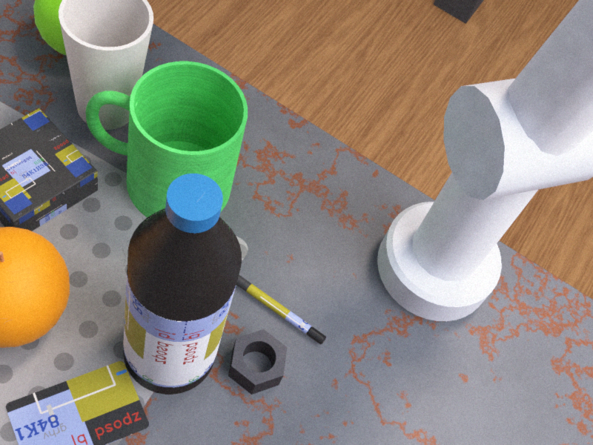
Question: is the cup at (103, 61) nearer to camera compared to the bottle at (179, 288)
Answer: No

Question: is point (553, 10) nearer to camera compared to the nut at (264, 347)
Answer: No

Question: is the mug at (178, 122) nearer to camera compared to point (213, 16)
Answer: Yes

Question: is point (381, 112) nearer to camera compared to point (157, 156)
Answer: No

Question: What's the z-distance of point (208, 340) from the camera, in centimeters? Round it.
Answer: 56

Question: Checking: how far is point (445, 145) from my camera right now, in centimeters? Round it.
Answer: 58

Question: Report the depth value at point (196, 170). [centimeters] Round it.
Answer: 63

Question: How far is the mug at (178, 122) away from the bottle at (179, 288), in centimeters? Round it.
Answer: 25

